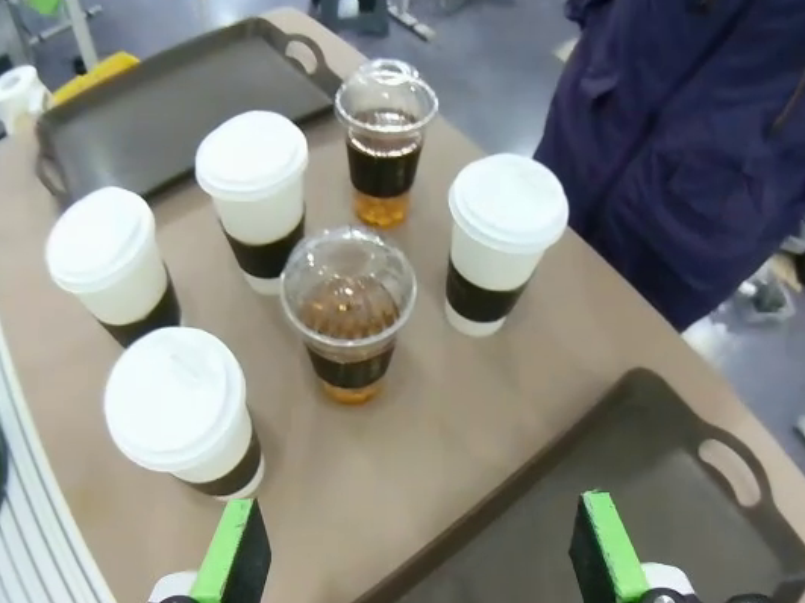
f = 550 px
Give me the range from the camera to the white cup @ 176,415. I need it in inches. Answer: 11.4 inches, roughly.
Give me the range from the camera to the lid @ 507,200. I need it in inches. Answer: 15.2 inches, roughly.
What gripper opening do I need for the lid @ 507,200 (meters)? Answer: Roughly 0.087 meters.
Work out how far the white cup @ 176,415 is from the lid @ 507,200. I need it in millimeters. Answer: I'd say 267 millimeters.
